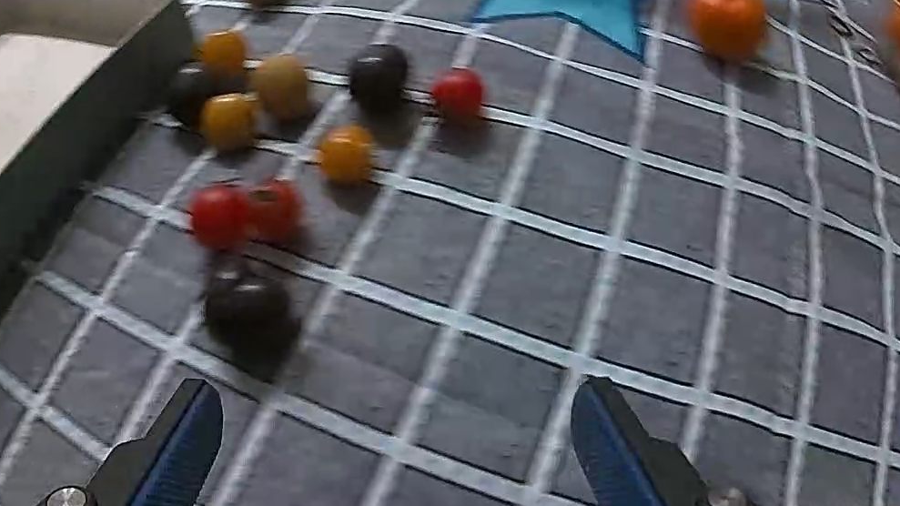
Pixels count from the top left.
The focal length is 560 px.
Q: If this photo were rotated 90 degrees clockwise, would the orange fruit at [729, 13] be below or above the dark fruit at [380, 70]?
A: Below.
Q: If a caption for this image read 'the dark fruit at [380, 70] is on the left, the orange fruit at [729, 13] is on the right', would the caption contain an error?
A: No.
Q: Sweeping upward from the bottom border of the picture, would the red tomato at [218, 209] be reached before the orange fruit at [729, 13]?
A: Yes.
